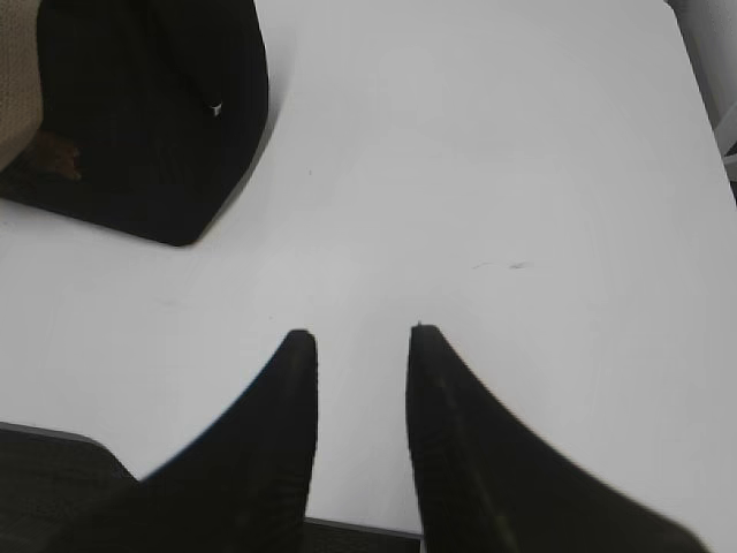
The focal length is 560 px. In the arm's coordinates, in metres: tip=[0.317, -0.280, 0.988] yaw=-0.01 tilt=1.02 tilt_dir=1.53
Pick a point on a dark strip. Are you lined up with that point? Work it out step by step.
Dark strip: pixel (358, 533)
Going straight down, the gripper lands at: (338, 537)
Error right in the image ≈ 0.011 m
Error up in the image ≈ 0.002 m
Image right, in the arm's axes = (cos(yaw), sin(yaw)) = (cos(-0.01), sin(-0.01)) = (1.000, -0.010)
Image up, in the arm's axes = (-sin(yaw), cos(yaw)) = (0.010, 1.000)
Move = error right × image right + error up × image up = 0.011 × (1.000, -0.010) + 0.002 × (0.010, 1.000) = (0.011, 0.002) m
New position = tip + move = (0.317, -0.280) + (0.011, 0.002) = (0.328, -0.278) m
Length of the move = √(0.011² + 0.002²) = 0.011 m
Lined up (within 0.02 m)? 0.011 < 0.02, so yes
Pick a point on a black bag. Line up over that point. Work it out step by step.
Black bag: pixel (151, 115)
Going straight down, the gripper lands at: (338, 537)
Error right in the image ≈ -0.115 m
Error up in the image ≈ 0.212 m
Image right, in the arm's axes = (cos(yaw), sin(yaw)) = (cos(-0.01), sin(-0.01)) = (1.000, -0.010)
Image up, in the arm's axes = (-sin(yaw), cos(yaw)) = (0.010, 1.000)
Move = error right × image right + error up × image up = -0.115 × (1.000, -0.010) + 0.212 × (0.010, 1.000) = (-0.113, 0.213) m
New position = tip + move = (0.317, -0.280) + (-0.113, 0.213) = (0.204, -0.067) m
Length of the move = √((-0.113)² + 0.213²) = 0.241 m
Lined up already (within 0.02 m)? 0.241 ≥ 0.02, so no
